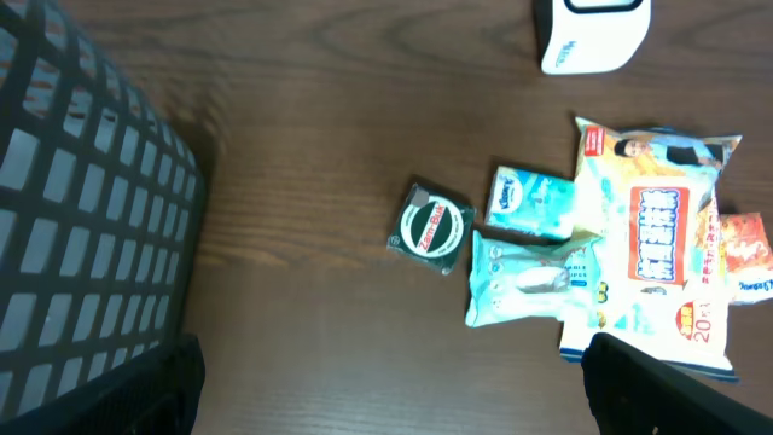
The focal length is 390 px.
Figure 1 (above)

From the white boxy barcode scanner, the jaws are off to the left as seen in the photo.
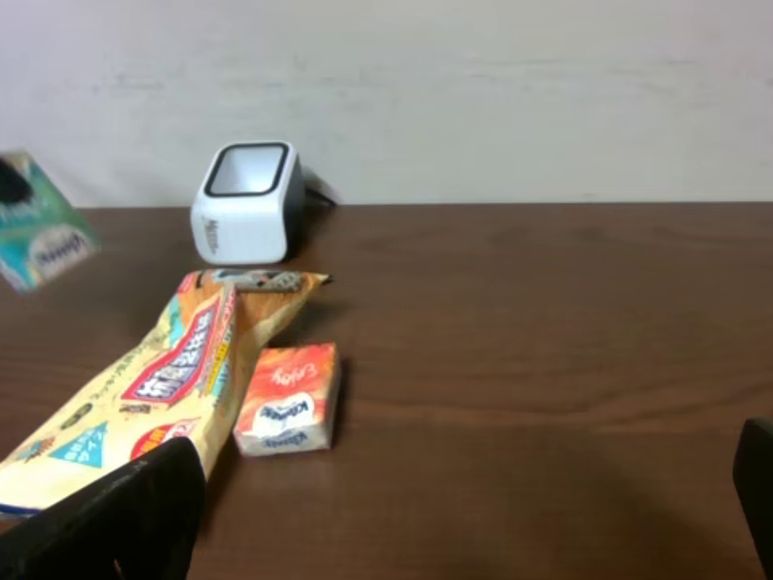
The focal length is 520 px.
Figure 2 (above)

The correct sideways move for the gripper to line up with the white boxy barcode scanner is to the left.
